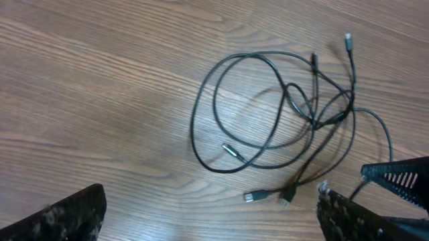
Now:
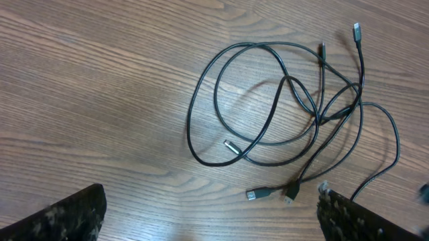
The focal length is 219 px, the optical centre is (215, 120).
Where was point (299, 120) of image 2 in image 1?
[294, 125]
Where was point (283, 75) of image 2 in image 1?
[278, 82]
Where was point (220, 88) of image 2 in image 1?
[218, 94]
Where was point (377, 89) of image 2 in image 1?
[368, 96]
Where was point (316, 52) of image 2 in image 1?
[309, 61]
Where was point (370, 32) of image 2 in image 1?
[359, 43]
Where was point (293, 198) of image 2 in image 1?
[290, 201]
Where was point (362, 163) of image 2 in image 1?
[357, 167]
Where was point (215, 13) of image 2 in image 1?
[214, 25]
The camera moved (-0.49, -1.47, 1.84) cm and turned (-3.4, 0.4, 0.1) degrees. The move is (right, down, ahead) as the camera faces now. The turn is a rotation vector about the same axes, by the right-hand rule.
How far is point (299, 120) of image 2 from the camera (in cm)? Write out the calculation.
In image 1: (294, 125)
Lens distortion: small
With the camera's turn undone = (294, 125) rotated by (3.4, -0.4, -0.1) degrees = (292, 112)
Parallax in y = 112 - 120 = -8 px, too small to triangulate
Depth by eye ≈ 37.8 cm
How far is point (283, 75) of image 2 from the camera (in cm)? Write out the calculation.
In image 1: (278, 82)
Lens distortion: small
With the camera's turn undone = (278, 82) rotated by (3.4, -0.4, -0.1) degrees = (277, 68)
Parallax in y = 68 - 75 = -7 px, too small to triangulate
Depth by eye ≈ 37.1 cm
